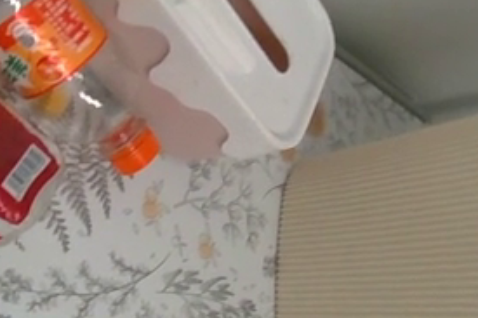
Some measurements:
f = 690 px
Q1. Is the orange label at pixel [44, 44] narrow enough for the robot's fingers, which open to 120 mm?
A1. Yes

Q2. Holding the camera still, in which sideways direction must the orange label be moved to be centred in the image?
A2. right

